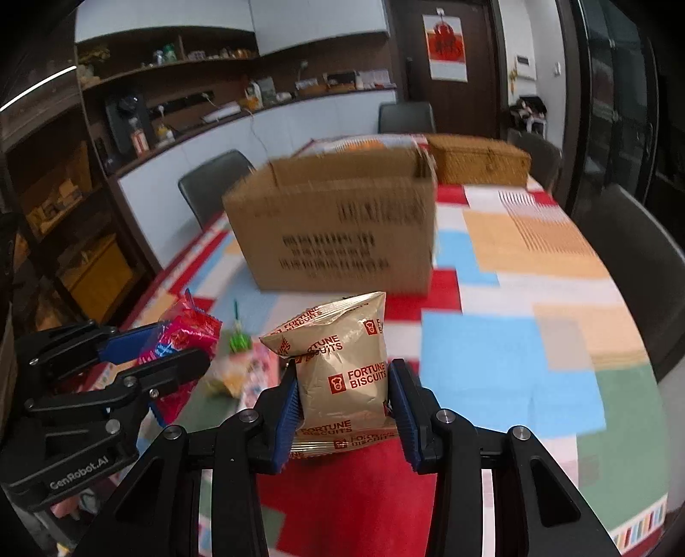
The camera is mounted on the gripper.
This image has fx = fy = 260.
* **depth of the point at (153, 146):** 1.010 meters
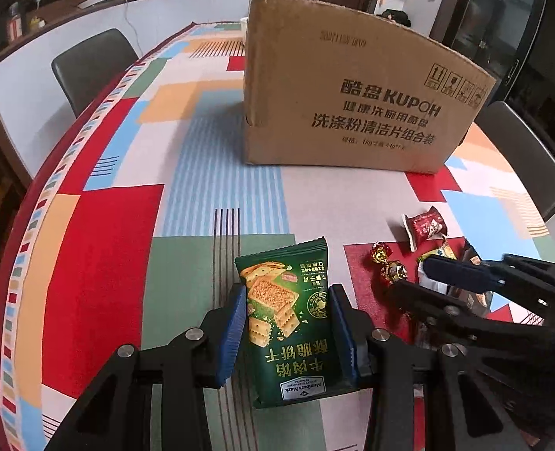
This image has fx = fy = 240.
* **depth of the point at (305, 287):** 0.119 meters
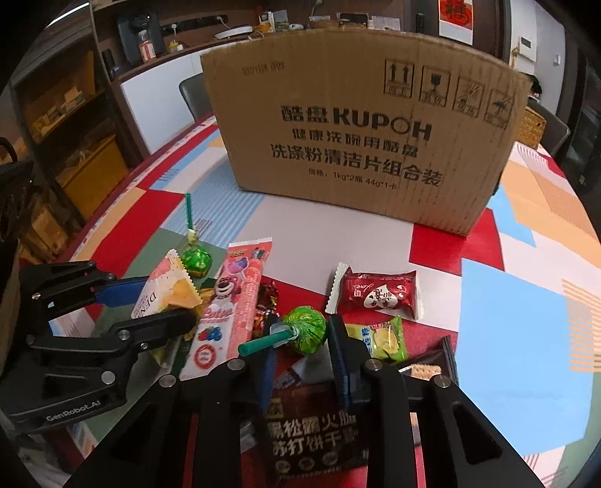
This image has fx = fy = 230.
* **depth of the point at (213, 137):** 0.351 meters
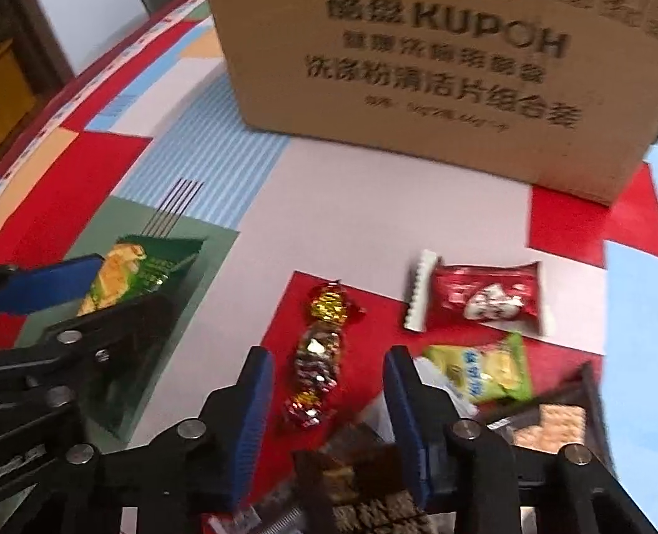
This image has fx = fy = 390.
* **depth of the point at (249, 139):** 0.233 meters
